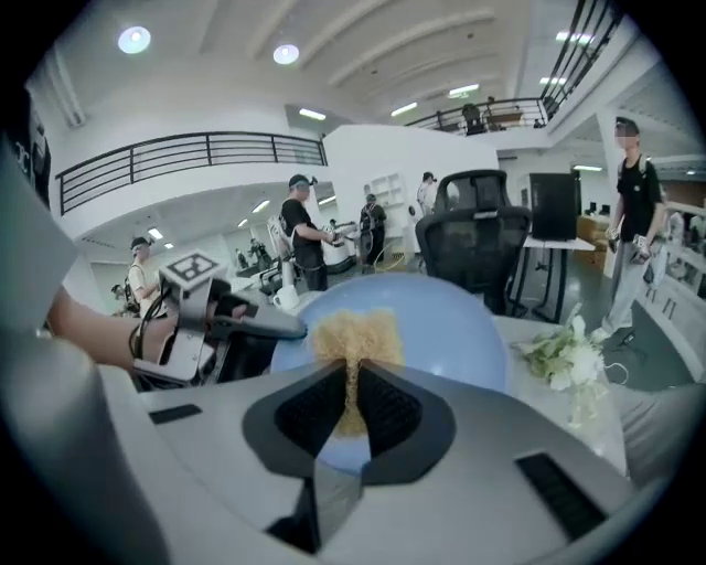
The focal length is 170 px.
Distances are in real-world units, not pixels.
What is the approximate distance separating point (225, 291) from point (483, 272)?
865mm

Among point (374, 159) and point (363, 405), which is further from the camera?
point (374, 159)

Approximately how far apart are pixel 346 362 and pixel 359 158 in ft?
14.18

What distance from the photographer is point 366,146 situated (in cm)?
315.9

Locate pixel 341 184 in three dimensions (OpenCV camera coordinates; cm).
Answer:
(-29.1, -233.9, 388.9)

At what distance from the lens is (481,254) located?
588mm

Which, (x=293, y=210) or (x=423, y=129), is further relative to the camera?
(x=423, y=129)

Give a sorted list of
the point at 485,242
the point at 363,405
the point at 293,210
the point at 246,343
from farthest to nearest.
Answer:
the point at 293,210
the point at 485,242
the point at 246,343
the point at 363,405

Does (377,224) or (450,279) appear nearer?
(450,279)

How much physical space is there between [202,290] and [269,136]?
15.031ft

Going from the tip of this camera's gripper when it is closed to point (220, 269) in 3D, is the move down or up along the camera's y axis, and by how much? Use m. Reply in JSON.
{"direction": "up", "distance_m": 0.062}

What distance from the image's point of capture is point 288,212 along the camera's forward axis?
1.36 m

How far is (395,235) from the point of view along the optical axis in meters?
3.54

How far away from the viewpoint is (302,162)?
3630 mm

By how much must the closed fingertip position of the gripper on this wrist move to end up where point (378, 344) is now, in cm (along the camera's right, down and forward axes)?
(2.5, -0.7, 0.0)

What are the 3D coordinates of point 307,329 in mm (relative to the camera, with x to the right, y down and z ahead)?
(-58, 66, 201)

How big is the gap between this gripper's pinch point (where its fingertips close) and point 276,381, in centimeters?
5.0

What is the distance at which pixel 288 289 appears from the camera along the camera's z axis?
77.3 centimetres

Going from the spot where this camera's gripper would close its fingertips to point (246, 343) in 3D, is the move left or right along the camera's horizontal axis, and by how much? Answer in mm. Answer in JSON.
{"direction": "left", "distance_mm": 116}

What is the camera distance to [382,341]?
0.355 ft

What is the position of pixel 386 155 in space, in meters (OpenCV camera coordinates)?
(0.719, -2.601, 3.036)

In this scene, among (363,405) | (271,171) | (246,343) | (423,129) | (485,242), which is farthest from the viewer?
(271,171)

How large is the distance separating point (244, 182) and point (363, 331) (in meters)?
3.88

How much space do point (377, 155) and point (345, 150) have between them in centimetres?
88.3

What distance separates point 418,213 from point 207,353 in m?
3.67

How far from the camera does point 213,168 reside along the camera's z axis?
218.7cm

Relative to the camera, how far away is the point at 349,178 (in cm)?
370.2
